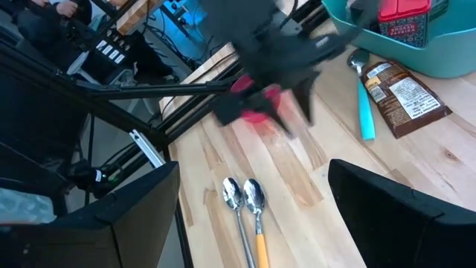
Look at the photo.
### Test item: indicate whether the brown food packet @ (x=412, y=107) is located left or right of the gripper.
right

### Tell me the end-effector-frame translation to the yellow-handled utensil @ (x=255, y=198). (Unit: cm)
right by 2.1 / down by 20.2 / forward by 26.2

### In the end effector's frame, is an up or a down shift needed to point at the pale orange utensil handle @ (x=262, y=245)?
down

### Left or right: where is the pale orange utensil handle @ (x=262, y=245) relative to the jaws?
right

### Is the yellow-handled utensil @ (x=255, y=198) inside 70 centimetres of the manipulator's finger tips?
Yep

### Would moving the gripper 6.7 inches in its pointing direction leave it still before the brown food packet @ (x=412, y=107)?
Yep

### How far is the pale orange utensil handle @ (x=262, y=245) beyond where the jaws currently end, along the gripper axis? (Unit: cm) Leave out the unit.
21.1

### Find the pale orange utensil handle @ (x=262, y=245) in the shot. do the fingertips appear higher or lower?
Higher

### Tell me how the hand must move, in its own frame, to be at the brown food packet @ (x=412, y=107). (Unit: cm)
right by 25.7 / down by 3.8 / forward by 26.2

